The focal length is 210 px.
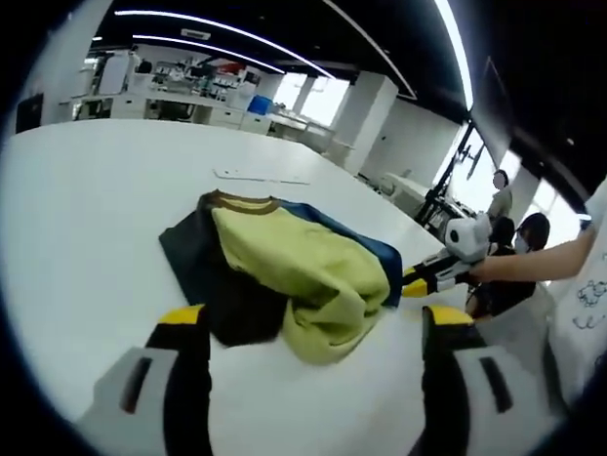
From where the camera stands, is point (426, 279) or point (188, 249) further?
point (426, 279)

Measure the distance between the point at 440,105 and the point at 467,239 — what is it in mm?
5254

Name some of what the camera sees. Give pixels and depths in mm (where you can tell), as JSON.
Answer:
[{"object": "white table", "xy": [80, 218]}, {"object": "crumpled garment", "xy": [304, 276], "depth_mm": 196}]

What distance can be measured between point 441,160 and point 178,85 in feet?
19.826

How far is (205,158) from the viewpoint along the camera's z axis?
49.8cm

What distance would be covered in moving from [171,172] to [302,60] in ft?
19.236

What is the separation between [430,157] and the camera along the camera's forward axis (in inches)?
158.87

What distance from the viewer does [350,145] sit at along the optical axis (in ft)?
12.775

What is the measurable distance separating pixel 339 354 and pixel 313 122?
9.850 ft

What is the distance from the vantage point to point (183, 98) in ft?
5.969

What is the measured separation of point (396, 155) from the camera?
181.53 inches

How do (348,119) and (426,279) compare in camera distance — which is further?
(348,119)

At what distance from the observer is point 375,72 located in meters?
3.482

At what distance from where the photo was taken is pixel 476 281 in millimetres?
271

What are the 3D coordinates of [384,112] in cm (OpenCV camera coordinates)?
(189.9, -271.1, 401.1)

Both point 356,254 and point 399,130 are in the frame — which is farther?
point 399,130

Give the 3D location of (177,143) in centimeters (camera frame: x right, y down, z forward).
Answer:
(-40.7, -26.4, 52.2)

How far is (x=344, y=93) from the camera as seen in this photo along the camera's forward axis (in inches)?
188.04
